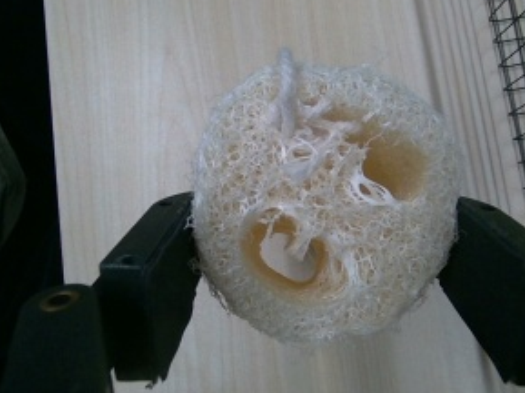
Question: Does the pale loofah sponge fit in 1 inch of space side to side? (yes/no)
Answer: no

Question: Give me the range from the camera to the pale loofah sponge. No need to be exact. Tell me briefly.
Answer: The camera sees the pale loofah sponge at a depth of 3 inches.

